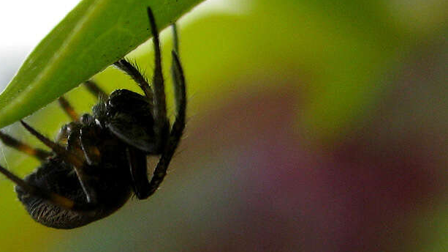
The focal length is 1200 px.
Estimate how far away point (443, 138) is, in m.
0.07
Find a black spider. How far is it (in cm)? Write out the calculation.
Location: (101, 149)
Edge pixels: (29, 212), (183, 76)
Span in pixels = √((183 − 29)² + (212 − 76)²) = 205 px
Real span ≈ 1.0 cm
Depth = focal length × real span ÷ span in pixels = 1200 × 1.0 ÷ 205 = 5.9 cm
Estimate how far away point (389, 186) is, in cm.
6.8
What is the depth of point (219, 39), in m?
0.07
